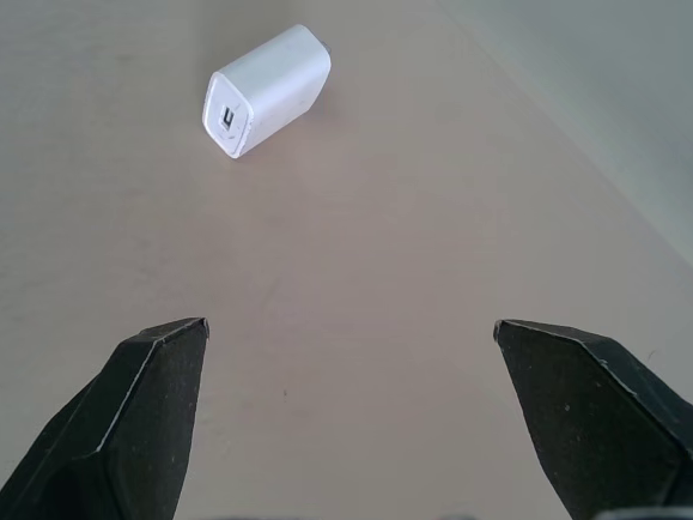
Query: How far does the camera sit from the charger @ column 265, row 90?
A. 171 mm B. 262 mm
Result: A. 171 mm
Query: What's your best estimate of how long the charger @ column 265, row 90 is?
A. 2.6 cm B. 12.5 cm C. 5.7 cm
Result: C. 5.7 cm
